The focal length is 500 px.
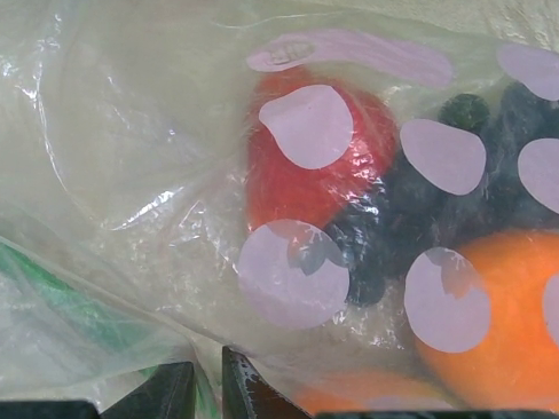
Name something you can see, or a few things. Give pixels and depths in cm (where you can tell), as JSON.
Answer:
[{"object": "orange fruit", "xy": [546, 315], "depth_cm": 16.3}, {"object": "clear zip-top bag", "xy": [67, 155]}, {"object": "red pepper", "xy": [319, 172], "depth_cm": 15.9}, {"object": "green pod", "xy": [55, 293], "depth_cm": 19.7}]

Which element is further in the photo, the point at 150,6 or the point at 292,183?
the point at 150,6

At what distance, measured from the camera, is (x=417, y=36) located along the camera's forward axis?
23.2 centimetres

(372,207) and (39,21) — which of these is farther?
(39,21)

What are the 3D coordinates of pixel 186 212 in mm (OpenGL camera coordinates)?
(-39, -1, -205)

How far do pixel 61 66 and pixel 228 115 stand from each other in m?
0.080

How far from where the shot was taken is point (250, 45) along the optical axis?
22.7 centimetres

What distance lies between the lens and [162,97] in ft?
0.730

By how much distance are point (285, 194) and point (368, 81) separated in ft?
0.294

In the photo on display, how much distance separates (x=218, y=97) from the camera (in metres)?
0.222

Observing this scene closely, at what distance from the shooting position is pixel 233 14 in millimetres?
227

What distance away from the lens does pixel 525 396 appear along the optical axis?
15.8 cm

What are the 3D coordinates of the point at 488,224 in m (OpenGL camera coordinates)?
(0.070, -0.005, -0.178)

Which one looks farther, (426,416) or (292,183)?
(292,183)

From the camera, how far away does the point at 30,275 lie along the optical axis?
0.200m

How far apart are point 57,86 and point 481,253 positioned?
0.186 m

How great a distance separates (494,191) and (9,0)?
0.218 meters

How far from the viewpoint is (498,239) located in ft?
0.577
